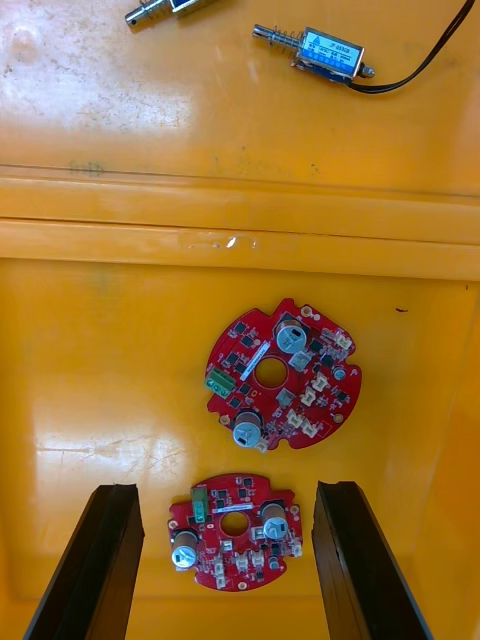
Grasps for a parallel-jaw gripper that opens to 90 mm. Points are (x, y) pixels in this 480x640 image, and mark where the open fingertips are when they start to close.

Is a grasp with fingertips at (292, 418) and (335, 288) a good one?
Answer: No

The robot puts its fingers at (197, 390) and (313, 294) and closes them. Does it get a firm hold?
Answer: Yes

